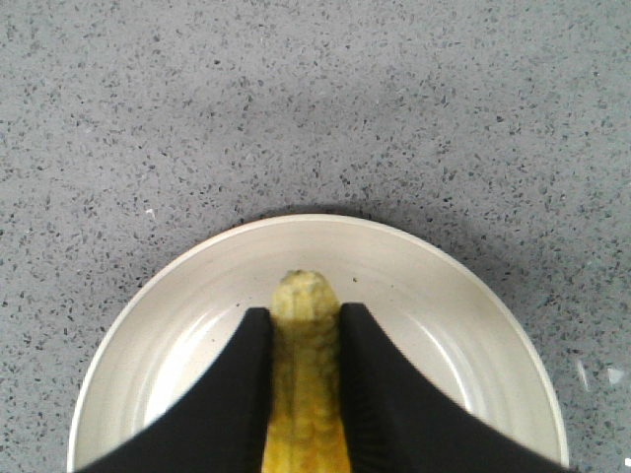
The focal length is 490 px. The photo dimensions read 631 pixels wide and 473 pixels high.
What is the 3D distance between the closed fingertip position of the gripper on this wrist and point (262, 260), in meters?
0.096

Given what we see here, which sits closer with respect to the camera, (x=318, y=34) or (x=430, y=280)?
(x=430, y=280)

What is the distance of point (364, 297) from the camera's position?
221mm

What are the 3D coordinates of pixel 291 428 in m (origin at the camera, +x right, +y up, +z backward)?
(-0.003, -0.045, -0.104)

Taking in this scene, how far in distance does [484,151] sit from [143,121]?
168mm

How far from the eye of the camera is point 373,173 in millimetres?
234

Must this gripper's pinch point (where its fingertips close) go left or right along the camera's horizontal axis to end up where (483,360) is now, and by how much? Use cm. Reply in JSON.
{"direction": "right", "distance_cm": 7.6}

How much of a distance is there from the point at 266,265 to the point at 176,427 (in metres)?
0.145

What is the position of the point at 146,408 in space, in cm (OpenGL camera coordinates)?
(-7.0, -8.4, -21.7)

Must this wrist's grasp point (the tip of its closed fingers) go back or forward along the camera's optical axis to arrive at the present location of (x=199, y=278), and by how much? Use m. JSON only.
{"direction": "forward", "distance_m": 0.092}

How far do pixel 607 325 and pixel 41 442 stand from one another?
267 millimetres

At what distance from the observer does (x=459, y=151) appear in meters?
0.237

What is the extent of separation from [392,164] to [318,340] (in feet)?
0.484

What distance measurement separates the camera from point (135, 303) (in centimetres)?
20.6

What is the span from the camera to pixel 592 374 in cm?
22.5

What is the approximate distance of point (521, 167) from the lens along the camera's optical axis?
0.777 ft

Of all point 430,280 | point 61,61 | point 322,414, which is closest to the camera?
point 322,414

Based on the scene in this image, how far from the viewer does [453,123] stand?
0.240 metres

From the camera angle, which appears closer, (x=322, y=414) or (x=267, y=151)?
(x=322, y=414)

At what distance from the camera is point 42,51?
0.836 feet

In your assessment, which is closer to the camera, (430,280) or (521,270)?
(430,280)

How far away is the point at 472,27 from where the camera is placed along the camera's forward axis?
9.83 inches

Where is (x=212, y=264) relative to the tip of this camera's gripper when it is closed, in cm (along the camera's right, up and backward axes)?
(-4.0, 0.9, -9.2)

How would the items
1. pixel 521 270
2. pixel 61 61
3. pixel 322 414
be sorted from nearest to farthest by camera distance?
pixel 322 414, pixel 521 270, pixel 61 61

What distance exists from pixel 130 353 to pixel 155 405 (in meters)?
0.028

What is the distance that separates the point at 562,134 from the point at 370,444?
0.222 m

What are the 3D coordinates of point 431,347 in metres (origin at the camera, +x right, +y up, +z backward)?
(0.056, -0.058, -0.219)
